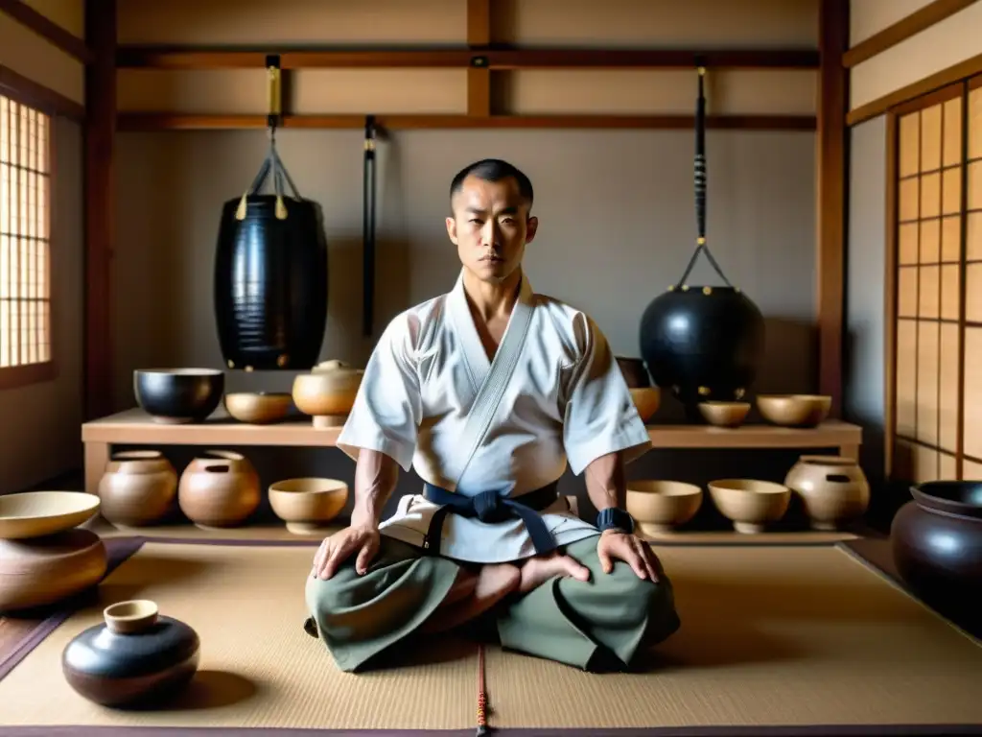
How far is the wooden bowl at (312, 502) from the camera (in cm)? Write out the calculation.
Opposite edges: (267, 496), (348, 496)
True span ≈ 32.0 cm
Span in pixels = 348 - 267 = 81 px
Focal length ≈ 920 px
Depth = focal length * true span / span in pixels = 920 * 32.0 / 81 = 363.5 cm
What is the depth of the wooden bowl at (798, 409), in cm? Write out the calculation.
Opposite edges: (757, 407), (831, 407)
True span ≈ 32.5 cm
Span in pixels = 831 - 757 = 74 px
Depth = focal length * true span / span in pixels = 920 * 32.5 / 74 = 404.1 cm
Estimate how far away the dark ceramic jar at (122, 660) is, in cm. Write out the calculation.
Opposite edges: (62, 653), (199, 653)
True span ≈ 29.7 cm
Span in pixels = 199 - 62 = 137 px
Depth = focal length * true span / span in pixels = 920 * 29.7 / 137 = 199.4 cm
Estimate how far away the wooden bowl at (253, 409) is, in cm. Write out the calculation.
Opposite edges: (223, 404), (292, 404)
True span ≈ 29.6 cm
Span in pixels = 292 - 223 = 69 px
Depth = focal length * true span / span in pixels = 920 * 29.6 / 69 = 394.7 cm
